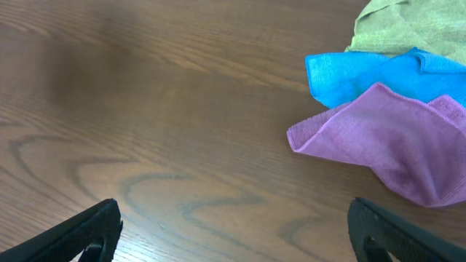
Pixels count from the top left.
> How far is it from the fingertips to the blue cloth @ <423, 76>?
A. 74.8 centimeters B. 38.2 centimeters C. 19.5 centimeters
B. 38.2 centimeters
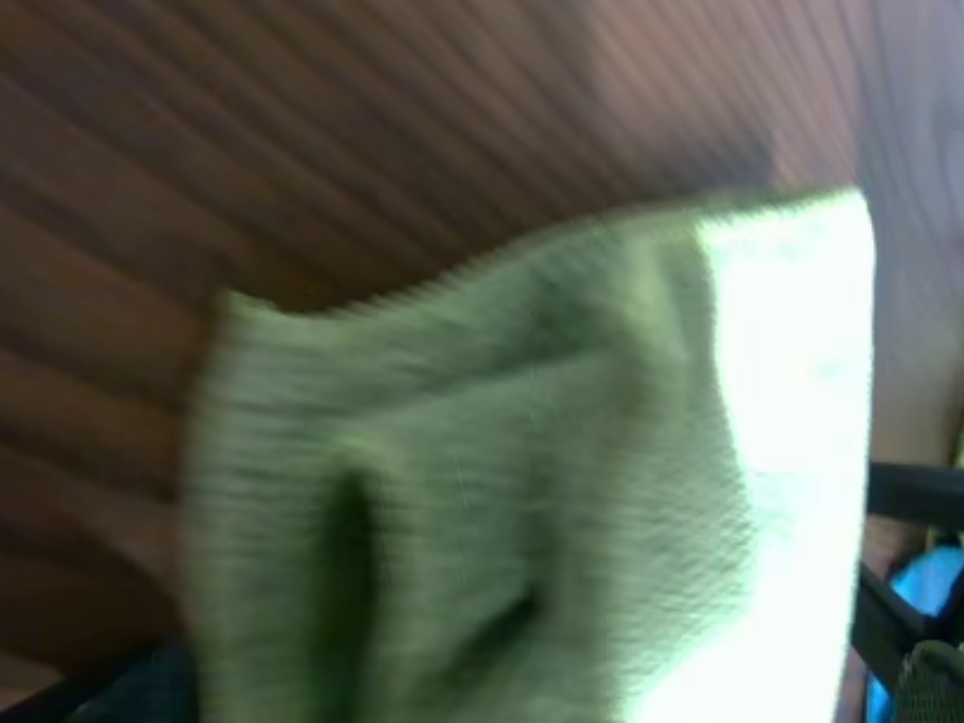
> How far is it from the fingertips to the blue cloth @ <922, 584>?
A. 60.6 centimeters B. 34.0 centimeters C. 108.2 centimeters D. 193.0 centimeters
B. 34.0 centimeters
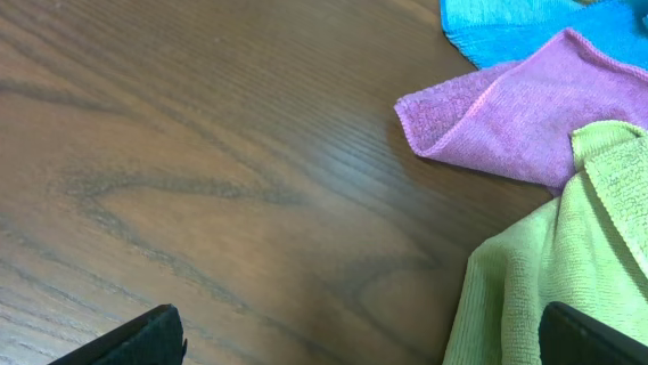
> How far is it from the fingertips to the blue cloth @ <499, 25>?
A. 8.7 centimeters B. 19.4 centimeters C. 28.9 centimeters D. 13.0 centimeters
C. 28.9 centimeters
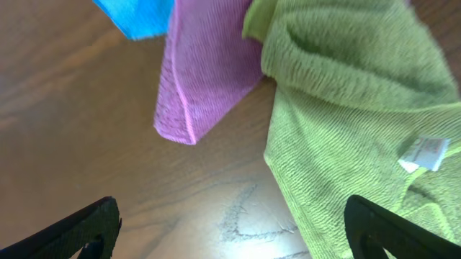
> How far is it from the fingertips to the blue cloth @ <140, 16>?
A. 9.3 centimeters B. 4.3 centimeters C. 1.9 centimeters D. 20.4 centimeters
D. 20.4 centimeters
